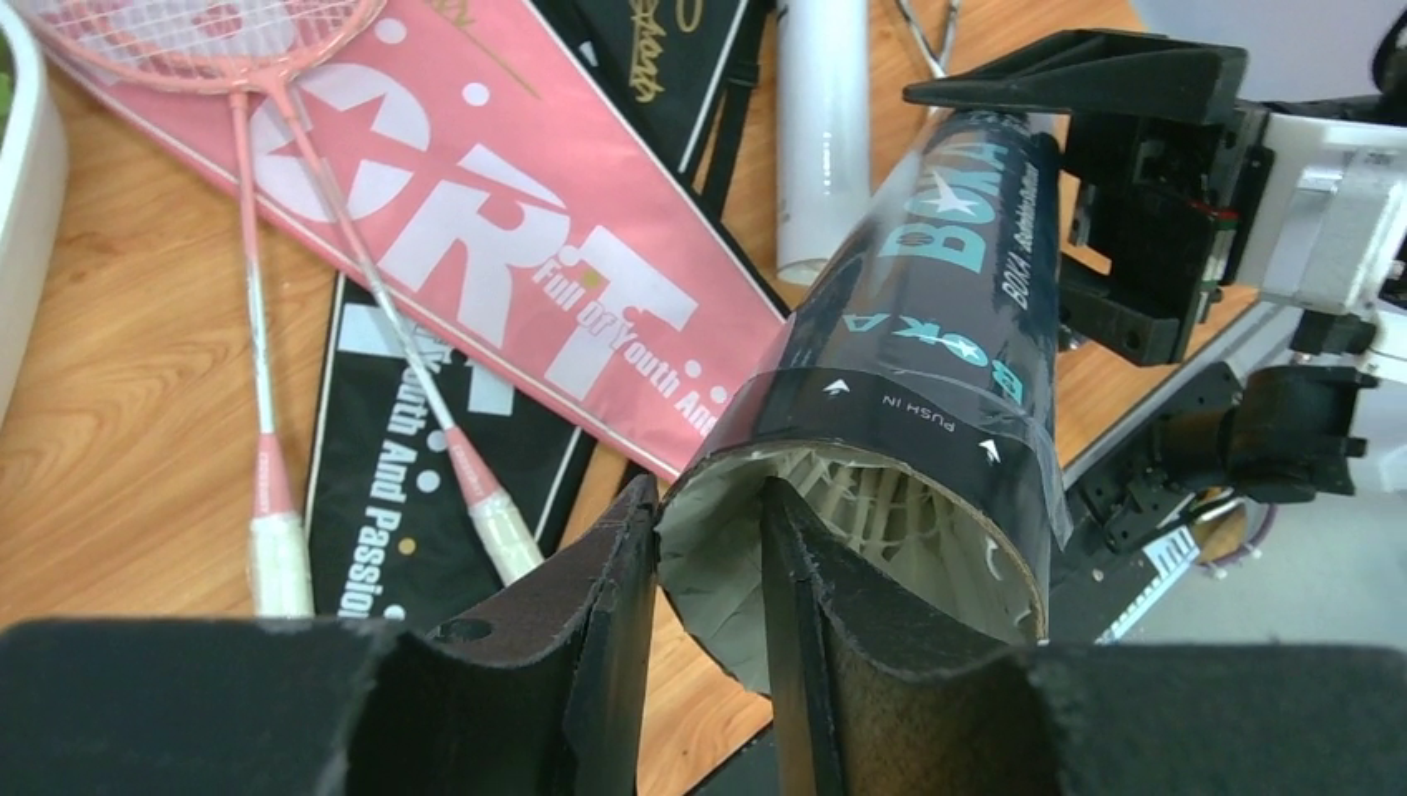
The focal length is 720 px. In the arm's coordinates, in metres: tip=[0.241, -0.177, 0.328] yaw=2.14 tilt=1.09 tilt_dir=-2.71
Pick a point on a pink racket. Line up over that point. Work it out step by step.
Pink racket: pixel (231, 48)
Going straight down, the gripper lands at: (710, 488)
Error right in the image ≈ -0.212 m
Error up in the image ≈ 0.260 m
Image right, in the arm's axes = (cos(yaw), sin(yaw)) = (cos(2.14), sin(2.14)) = (-0.539, 0.842)
Image up, in the arm's axes = (-sin(yaw), cos(yaw)) = (-0.842, -0.539)
Move = error right · image right + error up · image up = -0.212 · (-0.539, 0.842) + 0.260 · (-0.842, -0.539) = (-0.105, -0.319) m
Target = tip + move = (0.241, -0.177) + (-0.105, -0.319) = (0.136, -0.496) m
Length of the move = √((-0.105)² + (-0.319)²) = 0.336 m
Lined up before the move (within 0.02 m)? 0.336 ≥ 0.02, so no
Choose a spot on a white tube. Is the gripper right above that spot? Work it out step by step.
White tube: pixel (833, 141)
Going straight down, the gripper lands at: (710, 488)
Error right in the image ≈ 0.151 m
Error up in the image ≈ 0.250 m
Image right, in the arm's axes = (cos(yaw), sin(yaw)) = (cos(2.14), sin(2.14)) = (-0.539, 0.842)
Image up, in the arm's axes = (-sin(yaw), cos(yaw)) = (-0.842, -0.539)
Move = error right · image right + error up · image up = 0.151 · (-0.539, 0.842) + 0.250 · (-0.842, -0.539) = (-0.292, -0.008) m
Target = tip + move = (0.241, -0.177) + (-0.292, -0.008) = (-0.051, -0.185) m
Length of the move = √((-0.292)² + (-0.008)²) = 0.292 m
Lined up (within 0.02 m)? 0.292 ≥ 0.02, so no
